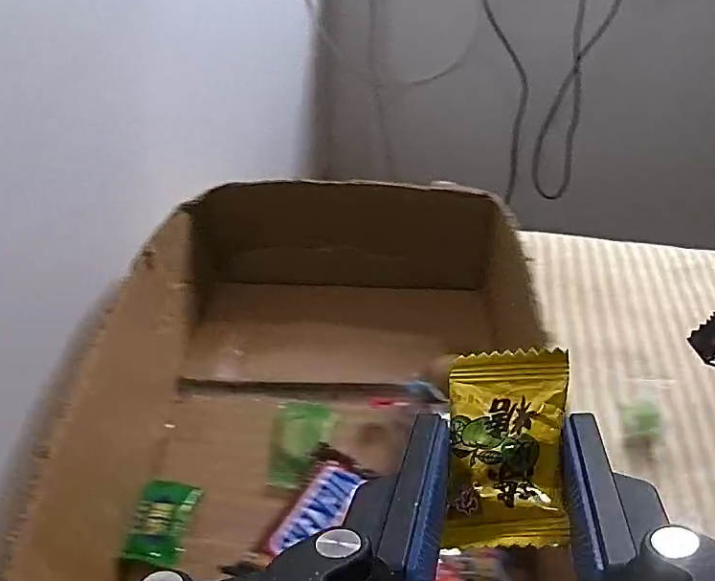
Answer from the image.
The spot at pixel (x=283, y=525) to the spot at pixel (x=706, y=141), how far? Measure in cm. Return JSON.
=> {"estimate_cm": 64.4}
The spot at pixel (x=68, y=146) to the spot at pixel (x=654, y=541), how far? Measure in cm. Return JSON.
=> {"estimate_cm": 25.9}
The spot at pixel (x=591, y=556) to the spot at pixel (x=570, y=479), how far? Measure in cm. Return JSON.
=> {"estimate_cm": 2.4}
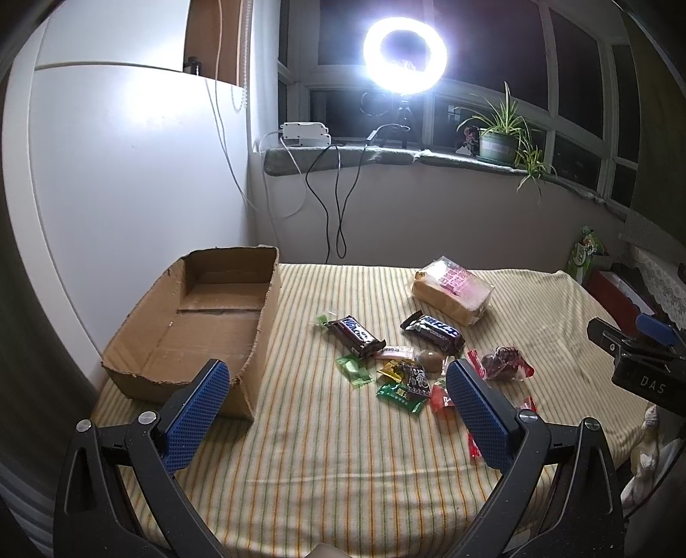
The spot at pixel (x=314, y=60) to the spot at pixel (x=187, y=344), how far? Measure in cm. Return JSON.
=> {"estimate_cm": 145.5}
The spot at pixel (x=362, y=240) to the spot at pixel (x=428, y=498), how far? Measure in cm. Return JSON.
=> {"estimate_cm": 68.8}
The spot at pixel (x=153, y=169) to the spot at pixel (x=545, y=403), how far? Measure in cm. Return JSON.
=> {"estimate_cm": 61.0}
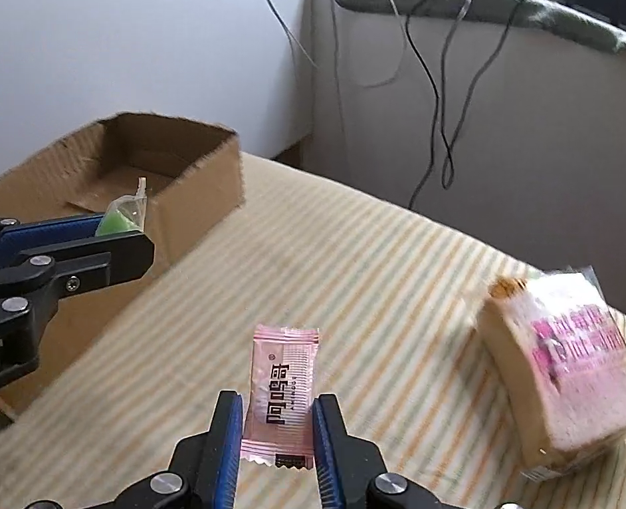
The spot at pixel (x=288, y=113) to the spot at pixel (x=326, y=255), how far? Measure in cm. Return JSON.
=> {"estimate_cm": 44.5}
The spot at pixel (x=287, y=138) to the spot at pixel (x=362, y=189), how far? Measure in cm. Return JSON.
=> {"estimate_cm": 16.1}
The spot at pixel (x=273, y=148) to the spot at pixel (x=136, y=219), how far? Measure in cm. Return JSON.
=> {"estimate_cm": 54.8}
